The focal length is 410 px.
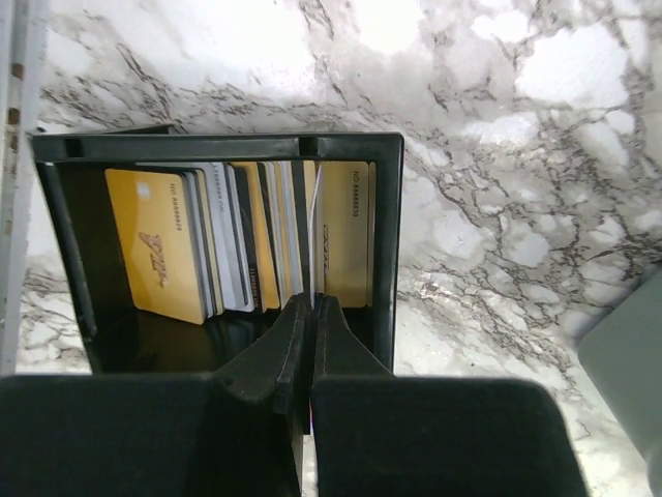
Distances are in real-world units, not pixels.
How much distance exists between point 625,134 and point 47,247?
0.34 m

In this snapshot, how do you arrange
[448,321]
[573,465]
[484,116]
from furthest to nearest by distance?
[448,321]
[484,116]
[573,465]

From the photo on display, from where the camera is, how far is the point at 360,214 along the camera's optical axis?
22.2 cm

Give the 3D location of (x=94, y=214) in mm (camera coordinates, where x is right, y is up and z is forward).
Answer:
(-125, 20, 210)

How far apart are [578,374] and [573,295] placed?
0.06 m

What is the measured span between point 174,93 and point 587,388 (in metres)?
0.32

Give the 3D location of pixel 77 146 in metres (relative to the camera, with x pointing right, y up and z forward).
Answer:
(-0.098, 0.041, 0.152)

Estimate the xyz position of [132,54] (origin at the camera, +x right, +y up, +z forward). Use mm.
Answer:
(-106, 105, 211)

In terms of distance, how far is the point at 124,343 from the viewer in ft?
0.73

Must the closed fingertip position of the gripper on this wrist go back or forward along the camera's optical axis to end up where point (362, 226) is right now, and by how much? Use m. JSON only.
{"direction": "forward", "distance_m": 0.075}

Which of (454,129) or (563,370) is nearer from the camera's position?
(454,129)

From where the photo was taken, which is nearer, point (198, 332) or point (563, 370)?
point (198, 332)

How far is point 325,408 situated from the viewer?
3.2 centimetres

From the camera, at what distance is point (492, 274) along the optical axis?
0.811 feet

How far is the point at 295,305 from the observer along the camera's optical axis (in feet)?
0.42

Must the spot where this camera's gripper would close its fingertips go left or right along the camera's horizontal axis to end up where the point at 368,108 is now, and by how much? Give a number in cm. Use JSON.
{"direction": "right", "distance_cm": 2.5}

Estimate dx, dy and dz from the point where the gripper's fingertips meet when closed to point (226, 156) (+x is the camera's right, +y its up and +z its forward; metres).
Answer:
(-0.034, 0.055, 0.003)

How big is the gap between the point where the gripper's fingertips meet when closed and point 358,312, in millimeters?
94

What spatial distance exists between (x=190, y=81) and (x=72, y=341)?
0.641 feet

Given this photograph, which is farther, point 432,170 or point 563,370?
point 563,370

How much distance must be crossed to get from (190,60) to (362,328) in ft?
0.56

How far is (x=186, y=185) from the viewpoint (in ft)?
0.67

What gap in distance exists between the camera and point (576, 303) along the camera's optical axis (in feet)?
0.82

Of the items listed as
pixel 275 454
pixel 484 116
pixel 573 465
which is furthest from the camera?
pixel 484 116

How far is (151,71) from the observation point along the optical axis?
0.21 meters

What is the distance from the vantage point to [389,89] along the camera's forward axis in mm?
212
